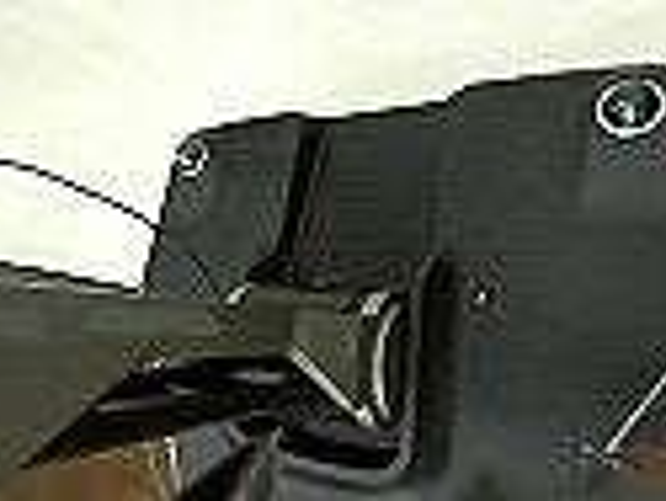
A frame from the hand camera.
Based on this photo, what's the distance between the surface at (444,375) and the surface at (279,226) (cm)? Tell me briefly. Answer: The straight-line distance between the surface at (444,375) and the surface at (279,226) is 26.3 centimetres.
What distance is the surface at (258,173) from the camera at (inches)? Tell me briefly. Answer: The distance between the lens and the surface at (258,173) is 24.5 inches.
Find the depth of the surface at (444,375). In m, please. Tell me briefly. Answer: Along the camera's viewing axis, the surface at (444,375) is 0.433 metres out.
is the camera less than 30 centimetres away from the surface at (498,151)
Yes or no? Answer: no
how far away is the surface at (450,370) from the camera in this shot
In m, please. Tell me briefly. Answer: The surface at (450,370) has a depth from the camera of 0.432 metres.
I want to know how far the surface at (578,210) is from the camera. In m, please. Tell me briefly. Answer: From the viewpoint of this photo, the surface at (578,210) is 0.420 metres away.
